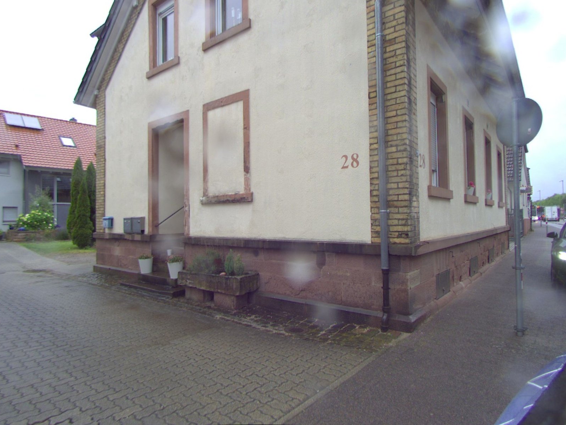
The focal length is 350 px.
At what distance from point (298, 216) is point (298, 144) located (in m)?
1.17

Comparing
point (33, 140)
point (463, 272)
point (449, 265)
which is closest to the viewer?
point (449, 265)

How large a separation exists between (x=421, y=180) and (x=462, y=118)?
3333mm

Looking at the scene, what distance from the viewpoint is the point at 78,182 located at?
16.7 m

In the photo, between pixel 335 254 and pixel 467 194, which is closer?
pixel 335 254

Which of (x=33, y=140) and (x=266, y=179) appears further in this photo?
(x=33, y=140)

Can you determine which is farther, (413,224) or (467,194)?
(467,194)

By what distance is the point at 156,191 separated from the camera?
339 inches

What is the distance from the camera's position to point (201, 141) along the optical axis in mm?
7440

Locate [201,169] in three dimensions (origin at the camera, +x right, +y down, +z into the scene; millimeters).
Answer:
(-1767, -892, 7436)

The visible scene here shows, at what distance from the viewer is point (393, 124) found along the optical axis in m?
4.93

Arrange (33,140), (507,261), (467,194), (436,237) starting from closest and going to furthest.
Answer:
(436,237), (467,194), (507,261), (33,140)

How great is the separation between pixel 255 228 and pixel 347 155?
2167 millimetres

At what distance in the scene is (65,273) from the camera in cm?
1014

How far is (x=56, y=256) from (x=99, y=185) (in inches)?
236

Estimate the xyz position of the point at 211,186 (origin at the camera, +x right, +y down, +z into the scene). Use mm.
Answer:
(-1507, -521, 7219)

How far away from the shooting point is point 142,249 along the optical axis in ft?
28.7

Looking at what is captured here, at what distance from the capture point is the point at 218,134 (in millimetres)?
7104

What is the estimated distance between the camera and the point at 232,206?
686 cm

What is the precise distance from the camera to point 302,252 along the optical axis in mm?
5828

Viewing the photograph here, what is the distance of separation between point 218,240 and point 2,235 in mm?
24408

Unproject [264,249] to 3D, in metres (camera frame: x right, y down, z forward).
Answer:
(-0.34, 0.63, 6.32)

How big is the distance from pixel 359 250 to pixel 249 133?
118 inches
